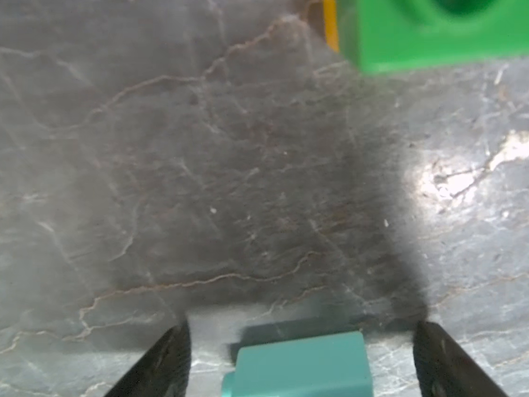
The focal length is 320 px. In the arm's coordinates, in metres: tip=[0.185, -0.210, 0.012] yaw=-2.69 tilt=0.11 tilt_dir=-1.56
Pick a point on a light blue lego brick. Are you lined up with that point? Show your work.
Light blue lego brick: pixel (304, 391)
Spot straight below the gripper: (303, 347)
Error right in the picture ≈ 0.000 m
Error up in the picture ≈ -0.001 m
Picture right, in the arm's axes = (cos(yaw), sin(yaw)) = (cos(-2.69), sin(-2.69)) = (-0.900, -0.436)
Picture up, in the arm's axes = (-sin(yaw), cos(yaw)) = (0.436, -0.900)
Move = error right × picture right + error up × picture up = 0.000 × (-0.900, -0.436) + (-0.001) × (0.436, -0.900) = (0.000, 0.001) m
New position = tip + move = (0.185, -0.210) + (0.000, 0.001) = (0.185, -0.209) m
Length of the move = √(0.000² + 0.001²) = 0.001 m
Lined up (within 0.02 m)? 0.001 < 0.02, so yes
